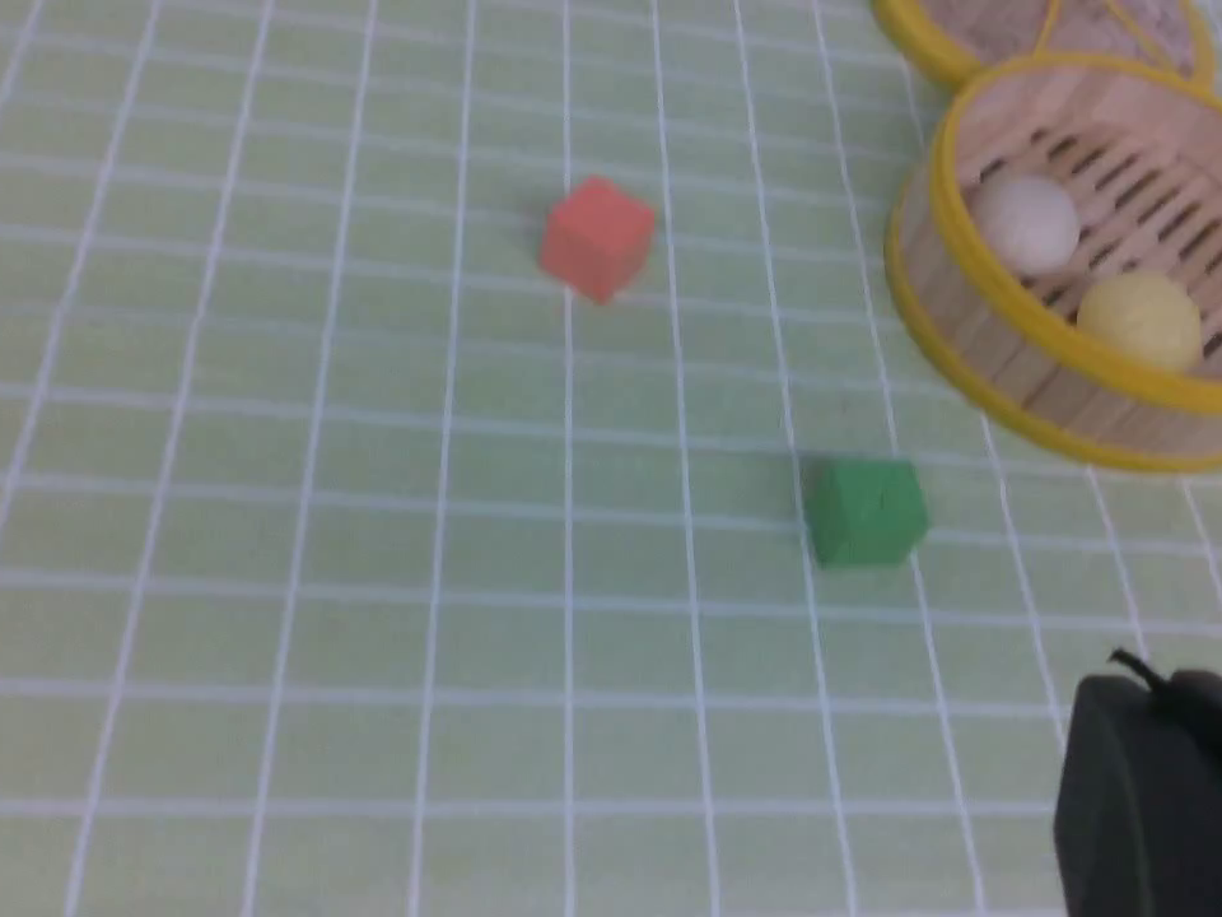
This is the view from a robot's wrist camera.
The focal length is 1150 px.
How wide does the hand have to open to take the yellow bun, in cm? Return JSON.
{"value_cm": 5.5}
How wide must the gripper open to fit around the green cube, in cm? Return JSON.
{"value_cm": 4.9}
Can you tell how far the yellow bun is from the camera, in cm? Return JSON.
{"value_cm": 51.5}
